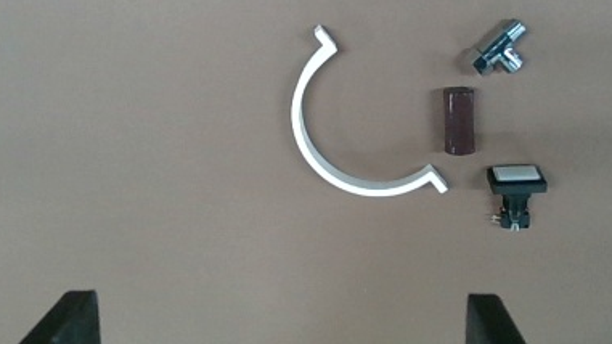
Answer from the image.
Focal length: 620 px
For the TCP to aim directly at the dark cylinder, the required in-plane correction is 13.6 cm right and 2.1 cm up.
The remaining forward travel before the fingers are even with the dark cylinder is 42.0 cm.
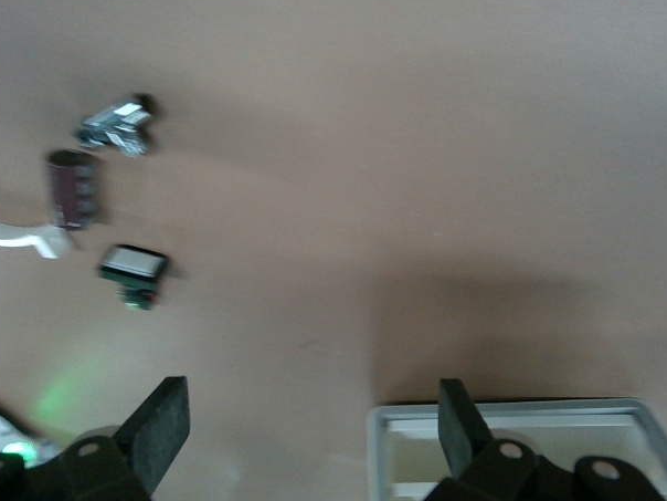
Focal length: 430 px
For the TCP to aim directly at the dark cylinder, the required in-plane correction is 19.8 cm left and 10.3 cm up.
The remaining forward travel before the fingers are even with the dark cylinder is 17.2 cm.
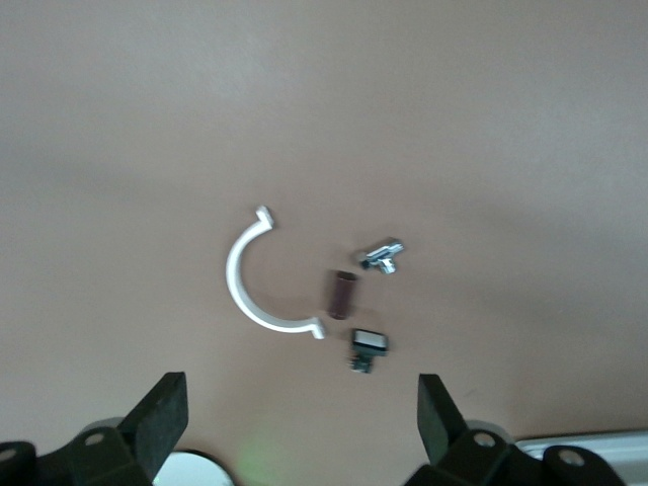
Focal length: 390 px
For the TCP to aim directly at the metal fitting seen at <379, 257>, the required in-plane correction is 7.8 cm right and 1.8 cm up.
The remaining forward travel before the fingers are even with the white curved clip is 38.1 cm.
